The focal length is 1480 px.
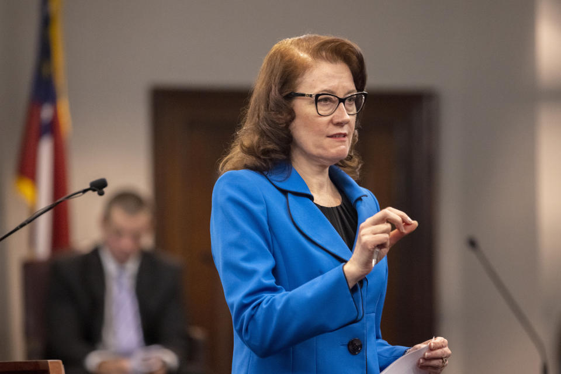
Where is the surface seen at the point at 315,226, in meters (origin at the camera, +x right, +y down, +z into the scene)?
(0.07, 0.08, 2.95)

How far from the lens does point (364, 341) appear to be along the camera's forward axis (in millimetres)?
2992

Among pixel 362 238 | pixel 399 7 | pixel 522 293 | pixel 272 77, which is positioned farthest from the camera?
pixel 399 7

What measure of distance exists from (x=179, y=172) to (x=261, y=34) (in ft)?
3.92

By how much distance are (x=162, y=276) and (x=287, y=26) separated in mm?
3806

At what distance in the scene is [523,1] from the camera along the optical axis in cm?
984

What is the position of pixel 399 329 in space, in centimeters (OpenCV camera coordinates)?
(94, 113, 1176)

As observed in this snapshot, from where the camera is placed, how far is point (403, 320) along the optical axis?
1174 cm

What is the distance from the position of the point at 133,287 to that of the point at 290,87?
465 centimetres

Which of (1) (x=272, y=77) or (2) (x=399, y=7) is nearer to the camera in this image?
(1) (x=272, y=77)

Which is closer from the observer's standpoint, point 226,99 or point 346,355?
point 346,355

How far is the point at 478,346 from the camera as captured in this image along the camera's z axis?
435 inches

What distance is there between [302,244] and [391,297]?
9067 millimetres

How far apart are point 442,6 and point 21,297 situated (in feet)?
15.5

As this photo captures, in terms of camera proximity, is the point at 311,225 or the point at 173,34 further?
the point at 173,34

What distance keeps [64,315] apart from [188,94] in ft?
13.0

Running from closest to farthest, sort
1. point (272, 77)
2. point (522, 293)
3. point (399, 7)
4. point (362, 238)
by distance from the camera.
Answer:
point (362, 238) < point (272, 77) < point (522, 293) < point (399, 7)

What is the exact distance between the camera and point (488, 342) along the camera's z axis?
423 inches

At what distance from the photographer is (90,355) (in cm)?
715

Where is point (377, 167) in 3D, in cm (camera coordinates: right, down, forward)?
(78, -16, 1182)

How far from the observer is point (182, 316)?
7754 mm

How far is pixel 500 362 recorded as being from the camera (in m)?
10.4

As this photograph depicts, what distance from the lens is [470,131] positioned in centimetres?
1144
